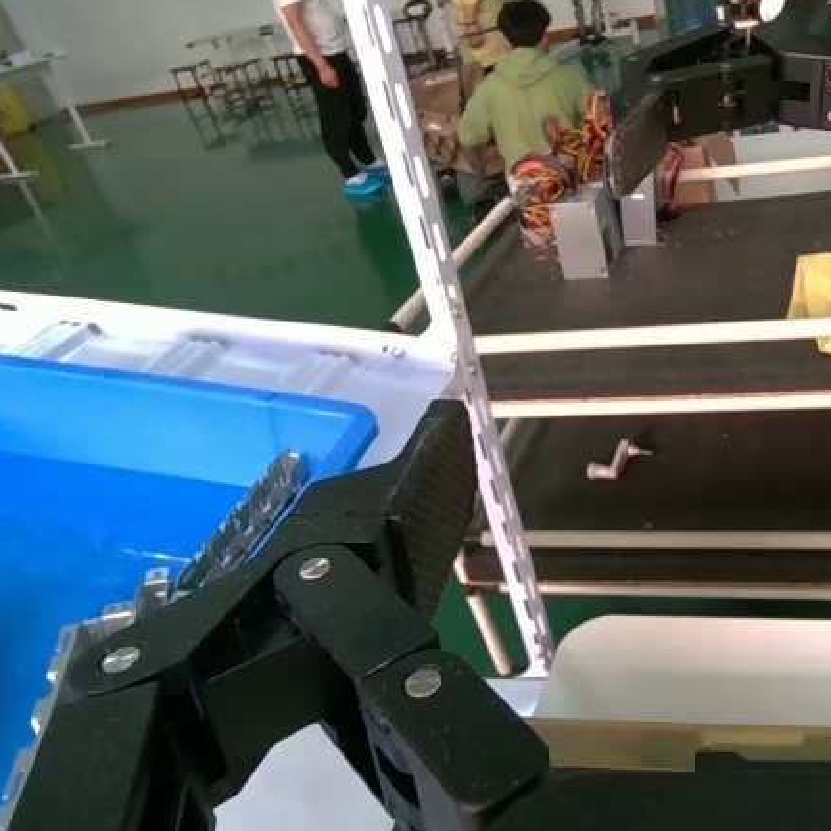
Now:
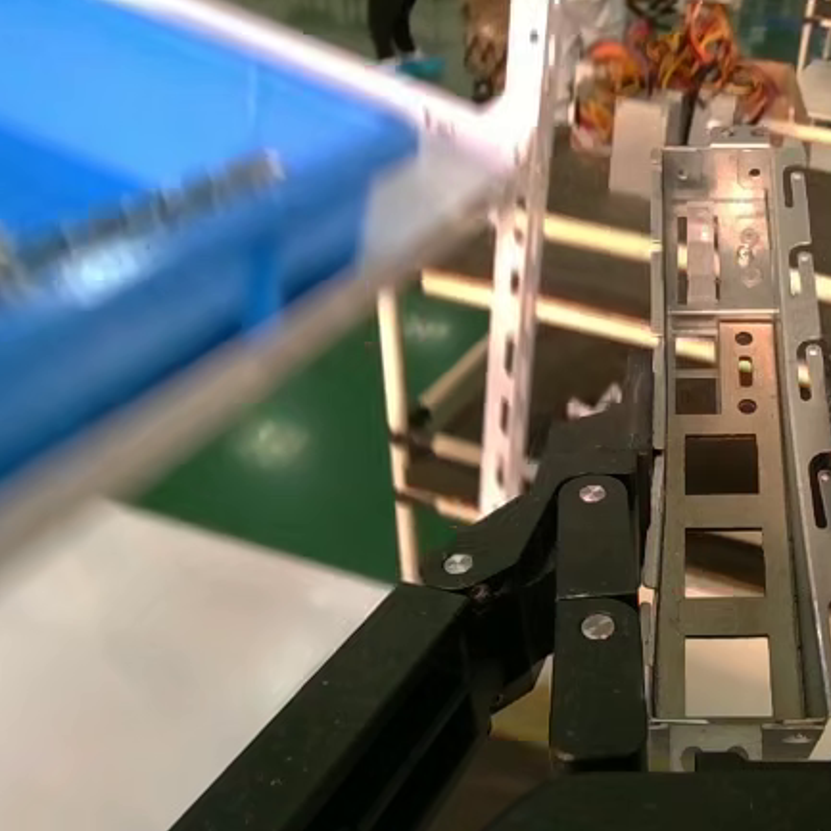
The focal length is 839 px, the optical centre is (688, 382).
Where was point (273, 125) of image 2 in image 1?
[292, 432]
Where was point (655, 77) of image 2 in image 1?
[576, 174]
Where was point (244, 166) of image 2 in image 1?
[283, 462]
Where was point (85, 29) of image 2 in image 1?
[168, 409]
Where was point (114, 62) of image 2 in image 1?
[189, 422]
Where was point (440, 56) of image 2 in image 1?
hidden
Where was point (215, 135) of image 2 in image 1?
[260, 447]
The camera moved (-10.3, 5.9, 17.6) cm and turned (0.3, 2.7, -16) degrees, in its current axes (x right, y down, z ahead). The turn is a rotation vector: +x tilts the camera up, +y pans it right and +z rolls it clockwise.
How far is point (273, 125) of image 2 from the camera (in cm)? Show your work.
Match in image 1: (292, 432)
Lens distortion: small
Corrected for the turn = (292, 432) rotated by (-0.3, -2.7, 16) degrees = (244, 318)
Parallax in y = 318 − 125 = 193 px
Pixels from centre = 318 − 382 = -64 px
Depth = (focal length × move down − pixels from centre × move ahead) ÷ parallax = (839 × 5.9 − (-64) × 17.6) ÷ 193 = (4950.1 − (-1126.4)) ÷ 193 = 6076.5 ÷ 193 = 31.5 cm
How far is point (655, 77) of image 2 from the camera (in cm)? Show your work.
Match in image 1: (576, 174)
Lens distortion: small
Corrected for the turn = (576, 174) rotated by (-0.3, -2.7, 16) degrees = (598, 149)
Parallax in y = 149 − 77 = 72 px
Pixels from centre = 149 − 382 = -233 px
Depth = (focal length × move down − pixels from centre × move ahead) ÷ parallax = (839 × 5.9 − (-233) × 17.6) ÷ 72 = (4950.1 − (-4100.8)) ÷ 72 = 9050.9 ÷ 72 = 125.7 cm
